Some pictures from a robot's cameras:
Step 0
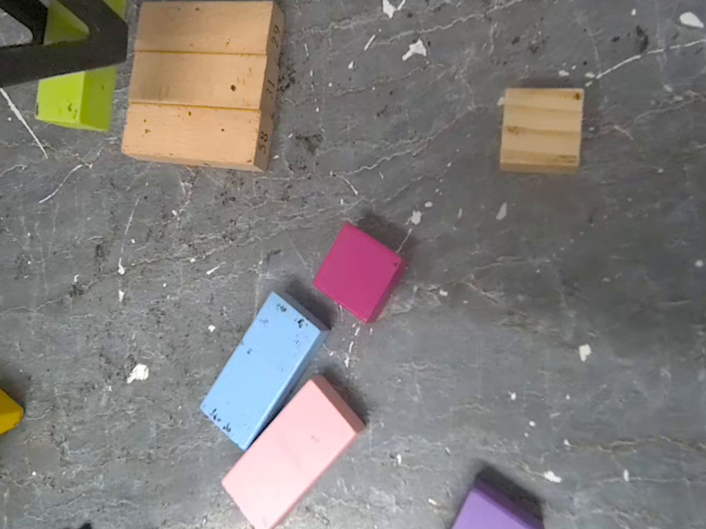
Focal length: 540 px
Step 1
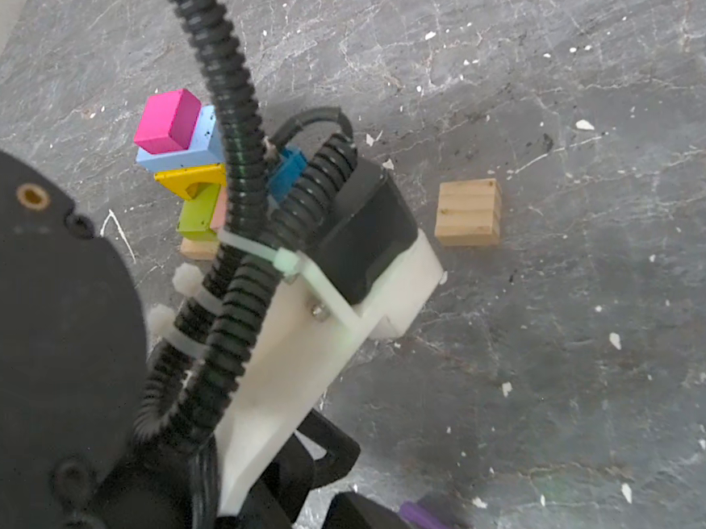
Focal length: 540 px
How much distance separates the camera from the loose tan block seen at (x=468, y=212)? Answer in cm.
roughly 27.2 cm
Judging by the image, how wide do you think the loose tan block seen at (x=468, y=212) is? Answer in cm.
roughly 3.3 cm
